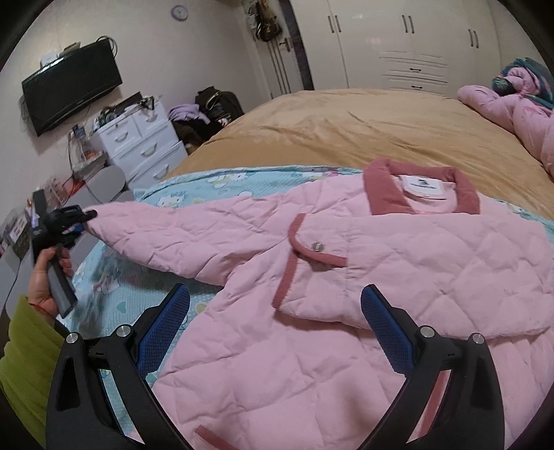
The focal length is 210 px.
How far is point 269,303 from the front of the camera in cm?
23.9

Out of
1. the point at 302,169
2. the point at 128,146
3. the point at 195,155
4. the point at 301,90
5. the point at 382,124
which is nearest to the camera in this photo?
the point at 302,169

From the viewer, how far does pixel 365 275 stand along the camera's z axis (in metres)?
0.21

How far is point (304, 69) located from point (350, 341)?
104.51 inches

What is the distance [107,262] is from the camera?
40.8 cm

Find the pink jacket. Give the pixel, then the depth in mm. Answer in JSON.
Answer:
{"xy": [346, 277], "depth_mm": 213}

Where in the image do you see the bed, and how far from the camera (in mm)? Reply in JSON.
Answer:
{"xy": [346, 128], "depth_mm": 620}

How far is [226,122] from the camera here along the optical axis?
5.440ft

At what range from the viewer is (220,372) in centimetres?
18.0

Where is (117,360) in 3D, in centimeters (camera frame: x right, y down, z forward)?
(-5.2, 4.4, 4.5)

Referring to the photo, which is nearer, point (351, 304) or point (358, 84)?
point (351, 304)

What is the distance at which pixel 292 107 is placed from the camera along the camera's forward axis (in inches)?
39.03

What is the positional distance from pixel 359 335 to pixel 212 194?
43.4cm

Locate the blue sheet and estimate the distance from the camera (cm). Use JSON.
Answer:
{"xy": [180, 201], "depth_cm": 50.6}

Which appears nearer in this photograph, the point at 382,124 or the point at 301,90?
the point at 382,124

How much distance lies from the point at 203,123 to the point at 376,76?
1814 millimetres

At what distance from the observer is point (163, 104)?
147.7 cm

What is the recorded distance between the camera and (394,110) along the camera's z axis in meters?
0.72

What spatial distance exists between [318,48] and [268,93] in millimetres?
1238

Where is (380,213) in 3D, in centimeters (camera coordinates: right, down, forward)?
(15.5, -2.2, 28.7)
